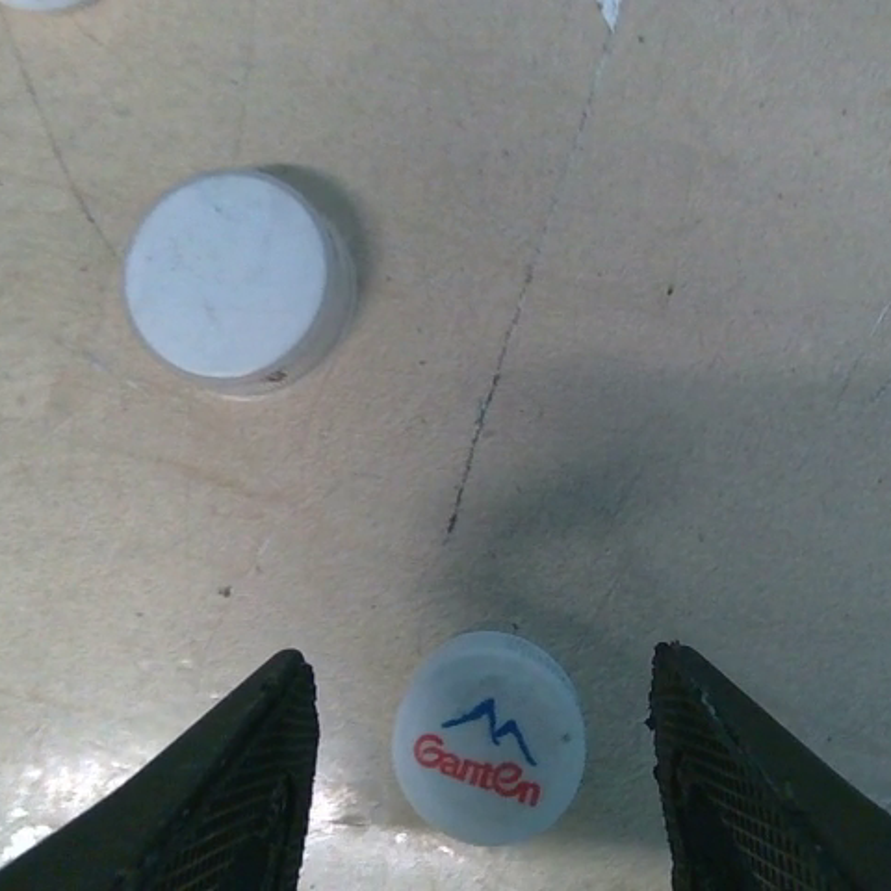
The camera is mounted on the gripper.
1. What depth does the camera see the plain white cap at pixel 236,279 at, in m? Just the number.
0.126
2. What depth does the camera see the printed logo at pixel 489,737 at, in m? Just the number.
0.114
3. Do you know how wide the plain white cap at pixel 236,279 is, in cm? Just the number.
3.7
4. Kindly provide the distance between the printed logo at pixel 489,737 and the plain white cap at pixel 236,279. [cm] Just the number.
8.7
